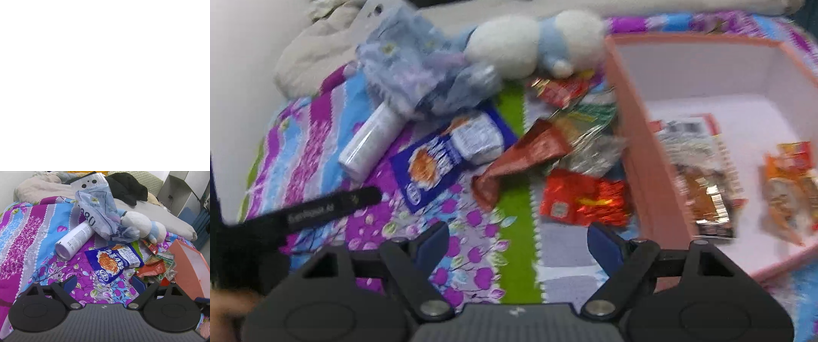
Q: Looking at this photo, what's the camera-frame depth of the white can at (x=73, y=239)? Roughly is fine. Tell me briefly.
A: 25 cm from the camera.
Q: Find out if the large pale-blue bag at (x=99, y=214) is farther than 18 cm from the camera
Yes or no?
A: Yes
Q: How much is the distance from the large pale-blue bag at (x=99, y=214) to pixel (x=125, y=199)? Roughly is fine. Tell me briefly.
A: Somewhere around 43 cm.
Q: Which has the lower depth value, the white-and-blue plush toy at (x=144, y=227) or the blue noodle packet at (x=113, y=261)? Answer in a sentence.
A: The blue noodle packet is closer.
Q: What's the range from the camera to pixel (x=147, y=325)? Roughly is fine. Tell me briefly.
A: 4 cm from the camera.
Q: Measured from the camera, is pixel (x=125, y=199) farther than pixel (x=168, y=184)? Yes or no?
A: No
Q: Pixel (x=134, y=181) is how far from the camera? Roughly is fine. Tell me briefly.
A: 66 cm from the camera.
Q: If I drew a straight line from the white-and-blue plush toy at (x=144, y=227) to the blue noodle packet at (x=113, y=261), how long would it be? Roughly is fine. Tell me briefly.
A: Best guess: 20 cm.
